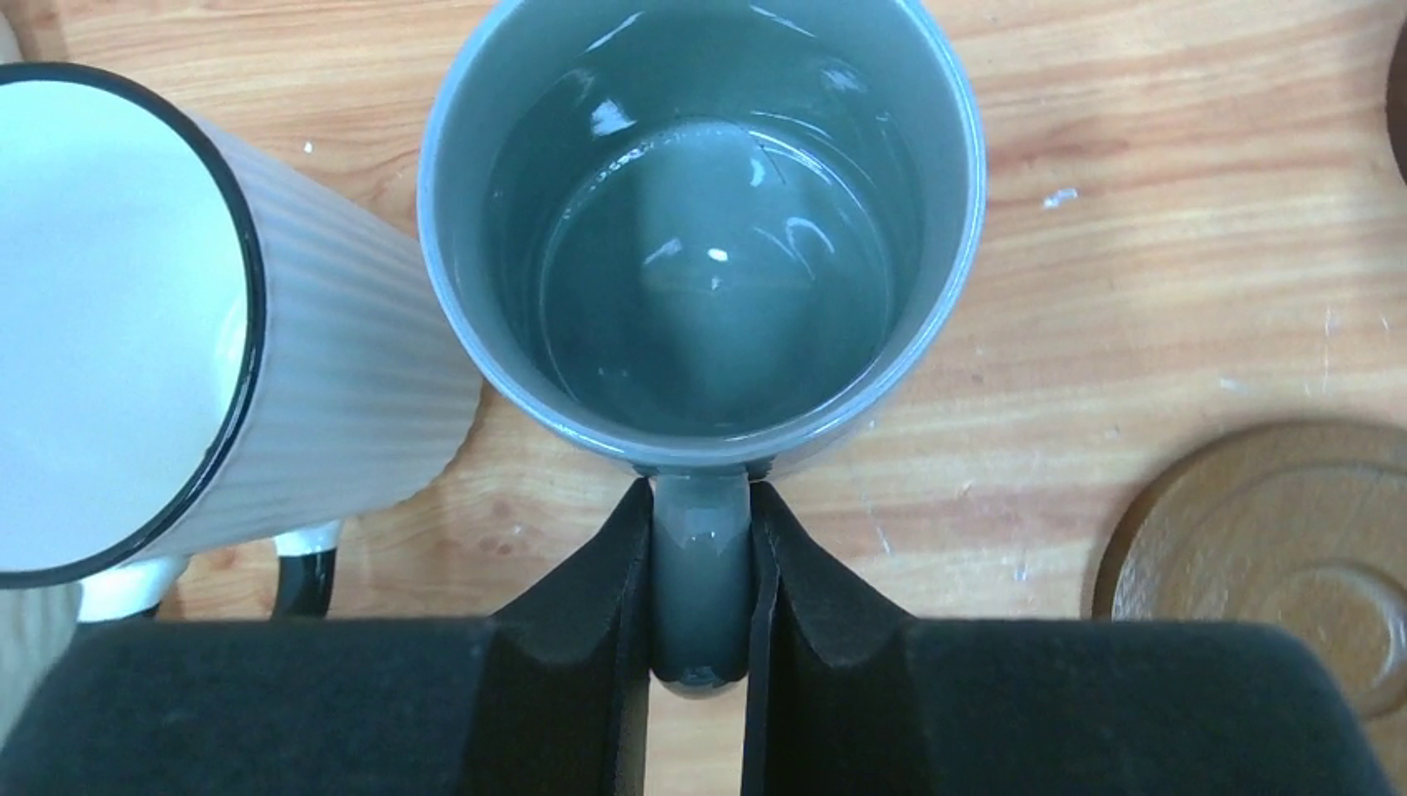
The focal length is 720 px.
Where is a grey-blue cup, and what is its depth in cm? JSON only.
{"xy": [705, 161], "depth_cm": 15.6}
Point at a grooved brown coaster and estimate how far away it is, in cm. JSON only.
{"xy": [1263, 534], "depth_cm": 17.8}
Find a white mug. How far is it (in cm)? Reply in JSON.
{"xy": [241, 382], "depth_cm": 11.4}
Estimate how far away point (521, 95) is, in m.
0.128
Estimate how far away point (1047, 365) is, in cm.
19.4
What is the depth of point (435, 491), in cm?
21.1
